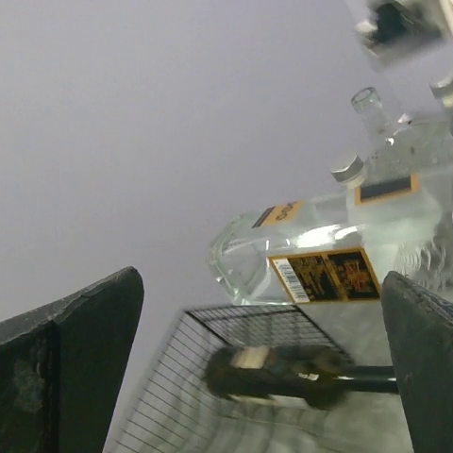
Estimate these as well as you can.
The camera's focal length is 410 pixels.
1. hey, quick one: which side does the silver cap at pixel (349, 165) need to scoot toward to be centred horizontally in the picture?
left
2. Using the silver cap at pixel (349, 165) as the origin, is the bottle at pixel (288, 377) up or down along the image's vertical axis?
down
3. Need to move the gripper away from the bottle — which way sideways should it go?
left
